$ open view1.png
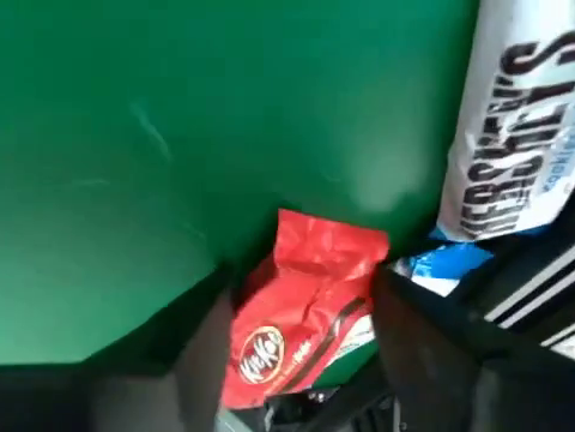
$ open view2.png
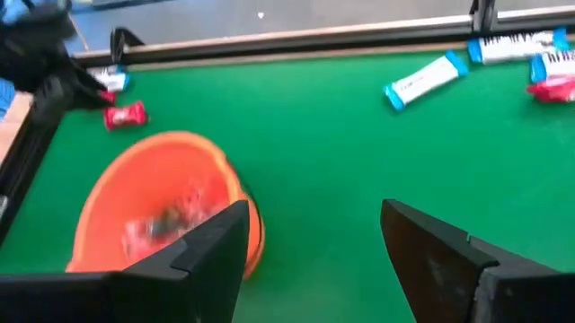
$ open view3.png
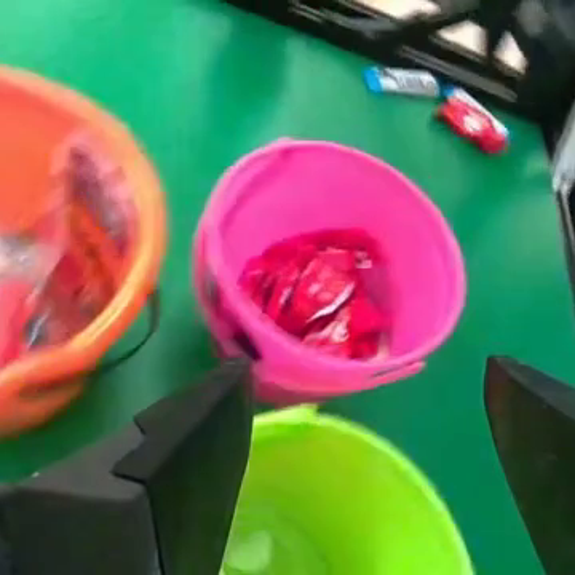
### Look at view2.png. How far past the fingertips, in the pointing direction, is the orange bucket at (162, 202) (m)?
About 0.199 m

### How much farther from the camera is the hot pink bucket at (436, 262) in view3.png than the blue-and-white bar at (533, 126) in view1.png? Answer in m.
0.245 m

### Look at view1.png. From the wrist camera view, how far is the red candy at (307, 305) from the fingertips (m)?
About 0.006 m

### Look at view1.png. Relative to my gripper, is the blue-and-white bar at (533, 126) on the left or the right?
Right

